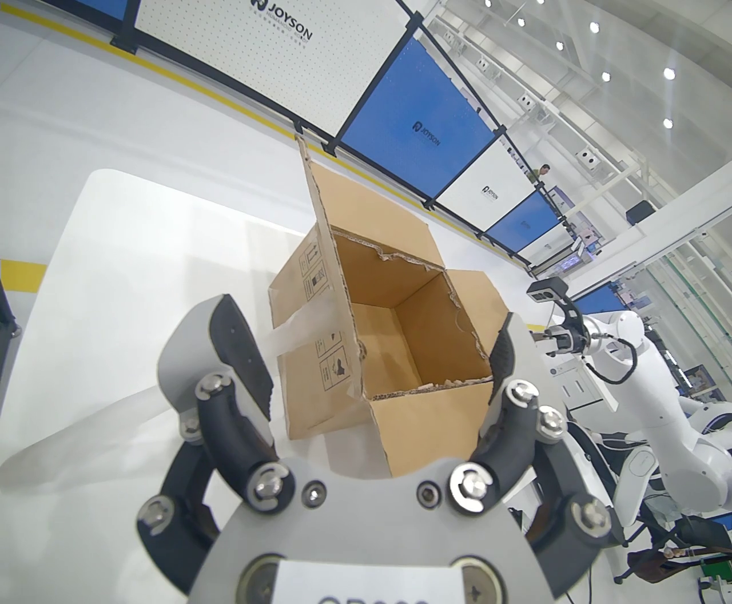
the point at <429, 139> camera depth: 2.6 meters
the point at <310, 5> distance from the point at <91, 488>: 2.4 meters
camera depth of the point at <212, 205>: 0.5 meters
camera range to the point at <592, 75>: 4.5 meters
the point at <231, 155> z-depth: 1.5 meters
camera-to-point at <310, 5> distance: 1.5 meters
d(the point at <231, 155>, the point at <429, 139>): 1.9 meters
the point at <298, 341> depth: 0.3 meters
